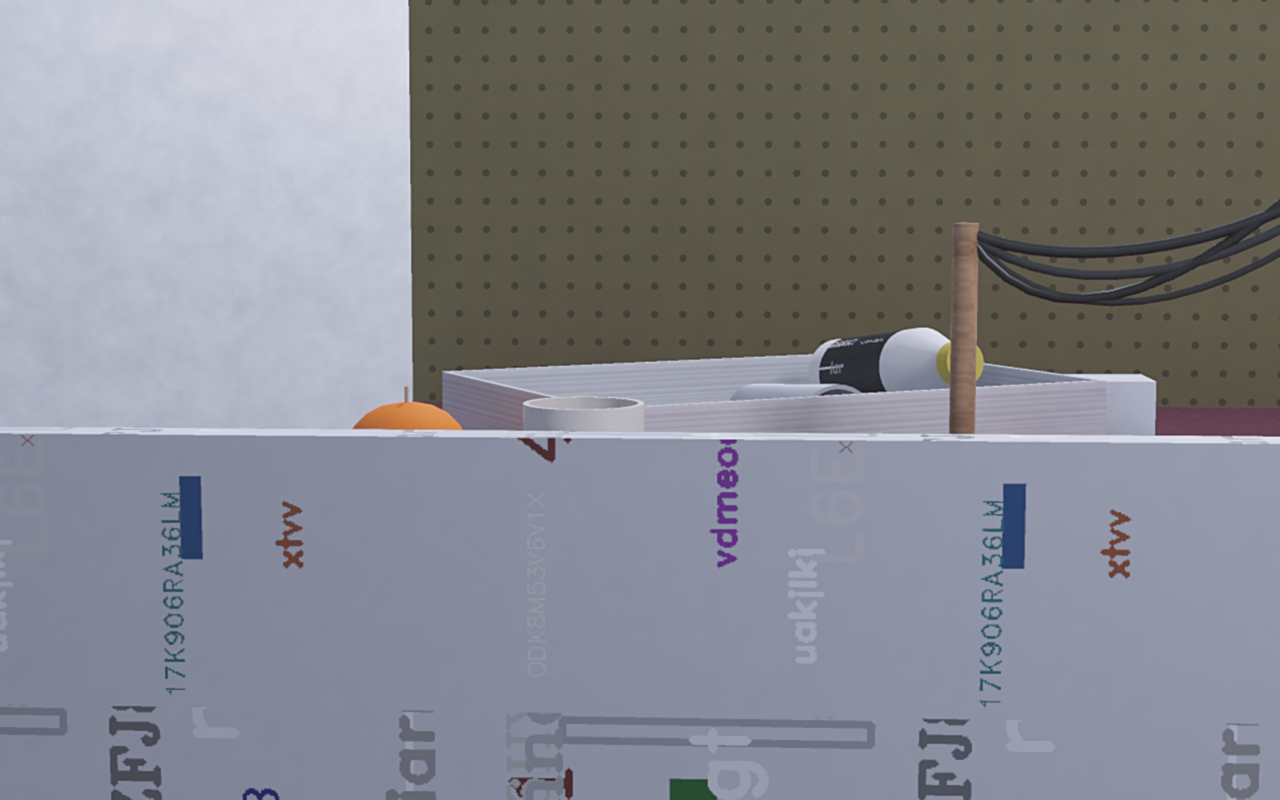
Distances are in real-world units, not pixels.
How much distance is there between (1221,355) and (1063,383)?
571mm

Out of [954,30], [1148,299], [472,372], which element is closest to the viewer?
[1148,299]

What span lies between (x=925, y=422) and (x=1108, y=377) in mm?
286

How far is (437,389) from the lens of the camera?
78.55 inches

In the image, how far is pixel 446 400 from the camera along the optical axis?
4.940 feet

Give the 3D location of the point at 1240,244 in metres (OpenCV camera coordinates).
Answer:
(0.330, -0.085, 1.174)

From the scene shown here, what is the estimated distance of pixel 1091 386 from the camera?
1445 mm

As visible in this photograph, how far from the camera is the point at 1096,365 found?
77.00 inches

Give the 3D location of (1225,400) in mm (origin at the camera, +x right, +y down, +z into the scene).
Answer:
(535, 0, 1952)

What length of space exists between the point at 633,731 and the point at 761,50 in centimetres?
121.7

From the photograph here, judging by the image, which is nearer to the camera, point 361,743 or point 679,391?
point 361,743

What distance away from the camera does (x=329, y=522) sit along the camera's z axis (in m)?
0.813

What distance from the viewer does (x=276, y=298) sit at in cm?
361.3

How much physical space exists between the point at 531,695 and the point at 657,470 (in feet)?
0.327

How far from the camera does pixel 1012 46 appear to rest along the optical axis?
1.929 metres

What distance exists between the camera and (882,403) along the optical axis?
1.370 metres

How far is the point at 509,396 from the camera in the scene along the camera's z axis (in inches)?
55.30

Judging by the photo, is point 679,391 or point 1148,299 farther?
point 679,391

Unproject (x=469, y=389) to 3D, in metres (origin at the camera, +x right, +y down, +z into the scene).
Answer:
(-0.117, -0.007, 1.466)

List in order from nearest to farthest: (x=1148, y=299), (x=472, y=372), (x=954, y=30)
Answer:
(x=1148, y=299)
(x=472, y=372)
(x=954, y=30)

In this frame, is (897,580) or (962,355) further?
(962,355)

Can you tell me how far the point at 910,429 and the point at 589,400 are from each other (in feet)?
0.940

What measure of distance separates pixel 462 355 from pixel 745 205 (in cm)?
29.7
